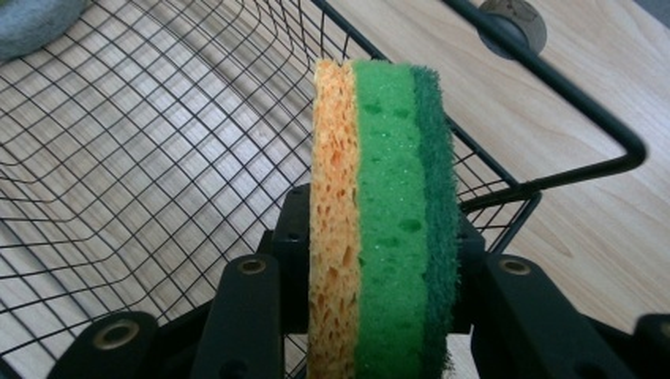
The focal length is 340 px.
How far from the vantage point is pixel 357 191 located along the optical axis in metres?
0.063

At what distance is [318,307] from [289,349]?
0.388 ft

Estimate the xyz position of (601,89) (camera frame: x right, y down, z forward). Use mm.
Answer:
(173, -65, 221)

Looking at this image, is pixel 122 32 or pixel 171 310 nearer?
pixel 171 310

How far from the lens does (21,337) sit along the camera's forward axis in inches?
6.17

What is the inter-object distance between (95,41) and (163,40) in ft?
0.119

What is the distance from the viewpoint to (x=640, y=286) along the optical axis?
196mm

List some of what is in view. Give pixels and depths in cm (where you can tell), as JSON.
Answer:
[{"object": "sponge", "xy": [383, 213], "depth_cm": 6.2}, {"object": "basket mesh", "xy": [143, 158]}]

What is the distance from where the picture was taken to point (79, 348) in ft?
0.172

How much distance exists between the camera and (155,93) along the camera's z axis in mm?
187

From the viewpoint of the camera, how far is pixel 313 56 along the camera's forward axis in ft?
0.661

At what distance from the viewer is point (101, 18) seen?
19.3cm

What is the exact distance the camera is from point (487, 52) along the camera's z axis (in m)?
0.218

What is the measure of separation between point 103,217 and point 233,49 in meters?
0.113

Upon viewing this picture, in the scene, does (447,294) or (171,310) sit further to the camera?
(171,310)

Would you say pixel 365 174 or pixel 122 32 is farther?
pixel 122 32

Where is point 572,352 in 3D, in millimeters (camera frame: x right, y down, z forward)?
(35, 24, 50)

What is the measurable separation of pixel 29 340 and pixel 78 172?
8.0cm
